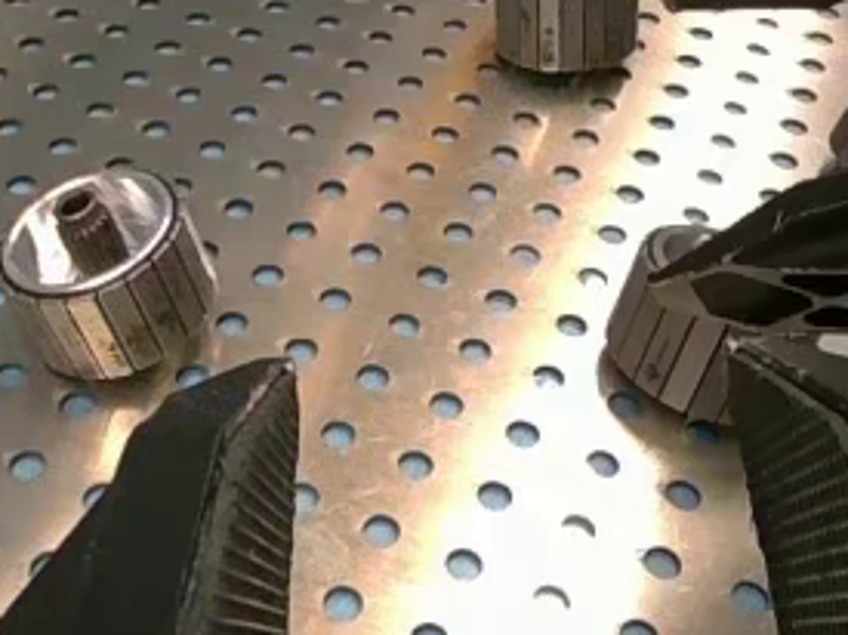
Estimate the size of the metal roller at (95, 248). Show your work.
Actual span ~ 3.8 cm
Edges: (63, 183), (154, 365)
Span in pixels = sqrt((154 - 63)**2 + (365 - 183)**2) = 203 px
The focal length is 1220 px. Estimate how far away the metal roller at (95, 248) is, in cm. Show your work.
Distance = focal length * actual span / span in pixels = 1220 * 3.8 / 203 = 22.8 cm
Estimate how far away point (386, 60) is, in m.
0.302
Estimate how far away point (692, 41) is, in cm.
31.7
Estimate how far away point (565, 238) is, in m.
0.260
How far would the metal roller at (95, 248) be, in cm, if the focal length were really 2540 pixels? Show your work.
Distance = focal length * actual span / span in pixels = 2540 * 3.8 / 203 = 47.5 cm
